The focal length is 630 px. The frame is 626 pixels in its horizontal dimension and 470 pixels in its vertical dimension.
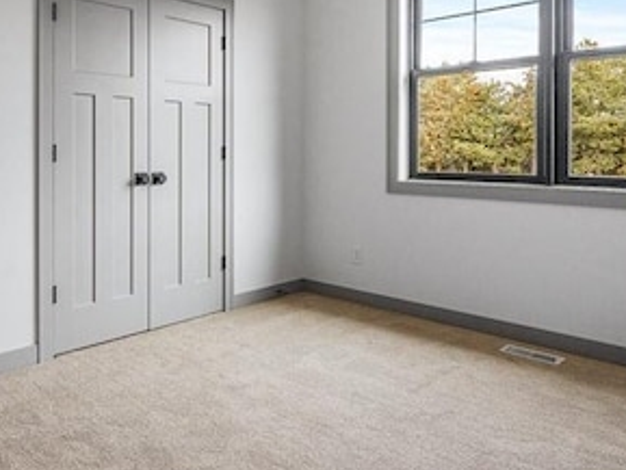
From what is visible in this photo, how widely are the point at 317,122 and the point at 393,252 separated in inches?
44.0

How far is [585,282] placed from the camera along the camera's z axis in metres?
3.62

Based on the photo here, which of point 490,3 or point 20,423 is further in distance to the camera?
point 490,3

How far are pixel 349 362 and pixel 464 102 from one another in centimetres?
184

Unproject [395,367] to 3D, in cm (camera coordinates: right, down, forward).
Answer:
(39, 64, 335)

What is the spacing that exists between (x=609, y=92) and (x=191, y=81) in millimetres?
2399

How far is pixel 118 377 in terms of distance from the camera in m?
3.04

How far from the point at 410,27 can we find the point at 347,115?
0.74 m

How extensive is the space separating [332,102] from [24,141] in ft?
7.56

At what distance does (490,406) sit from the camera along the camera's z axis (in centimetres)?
295

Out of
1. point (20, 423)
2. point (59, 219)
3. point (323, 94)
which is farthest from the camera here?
point (323, 94)

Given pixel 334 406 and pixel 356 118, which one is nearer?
pixel 334 406

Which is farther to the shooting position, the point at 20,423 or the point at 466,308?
the point at 466,308

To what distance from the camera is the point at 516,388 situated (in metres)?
3.16

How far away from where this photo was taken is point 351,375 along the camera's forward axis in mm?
3211

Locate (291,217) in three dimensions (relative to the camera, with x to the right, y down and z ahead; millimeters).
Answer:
(-186, -150, 4798)

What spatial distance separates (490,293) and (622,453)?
4.87ft

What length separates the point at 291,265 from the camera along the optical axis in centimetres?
484

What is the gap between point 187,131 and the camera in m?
3.90

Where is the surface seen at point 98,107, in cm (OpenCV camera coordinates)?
(-121, -72, 335)

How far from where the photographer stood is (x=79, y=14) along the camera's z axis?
3156 mm

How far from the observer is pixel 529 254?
3805mm

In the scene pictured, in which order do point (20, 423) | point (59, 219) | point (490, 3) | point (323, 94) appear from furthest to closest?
1. point (323, 94)
2. point (490, 3)
3. point (59, 219)
4. point (20, 423)
